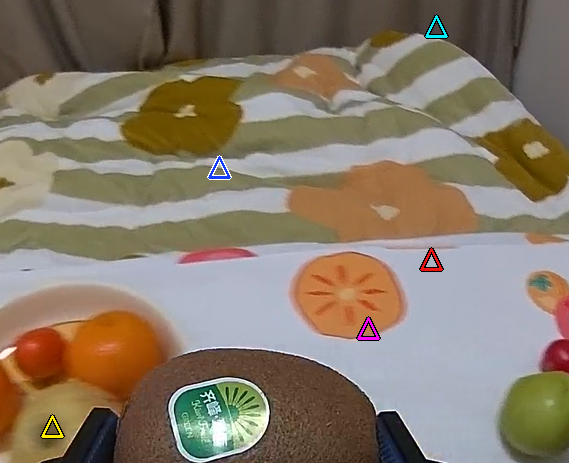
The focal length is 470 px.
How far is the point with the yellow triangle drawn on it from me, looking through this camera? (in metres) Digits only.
0.188

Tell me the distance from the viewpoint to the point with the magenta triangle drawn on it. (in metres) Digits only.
0.313

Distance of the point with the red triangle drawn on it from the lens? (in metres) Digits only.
0.366

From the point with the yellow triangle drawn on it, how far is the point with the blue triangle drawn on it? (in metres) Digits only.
0.639

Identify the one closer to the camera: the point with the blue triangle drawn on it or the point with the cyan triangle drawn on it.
point with the blue triangle drawn on it

